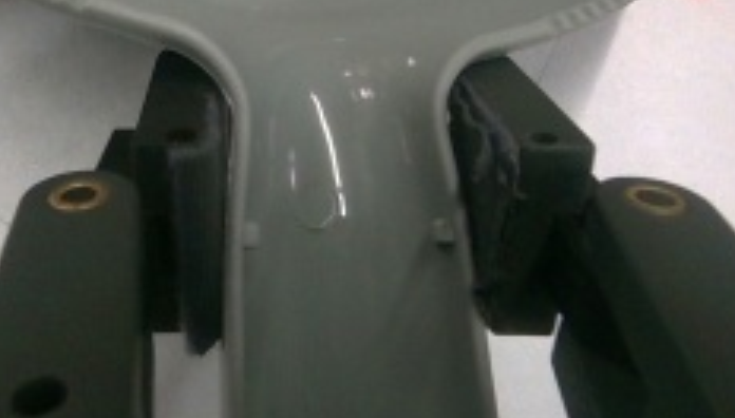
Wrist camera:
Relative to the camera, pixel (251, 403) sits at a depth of 0.08 metres.
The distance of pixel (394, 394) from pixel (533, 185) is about 0.03 metres.
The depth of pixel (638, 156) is 0.14 metres.
